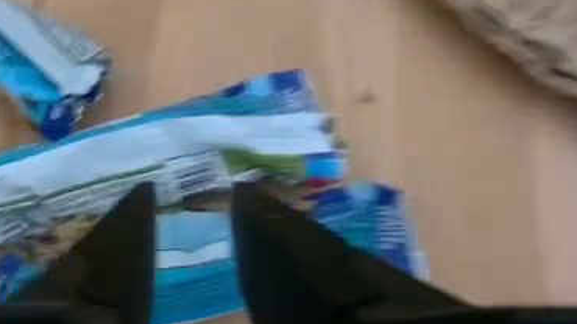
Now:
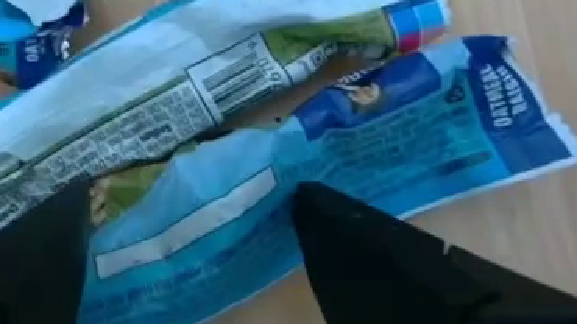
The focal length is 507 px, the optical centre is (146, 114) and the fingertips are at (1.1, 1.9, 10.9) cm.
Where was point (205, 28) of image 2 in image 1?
[183, 137]
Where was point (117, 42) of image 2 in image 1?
[121, 131]
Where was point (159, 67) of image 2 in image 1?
[146, 155]
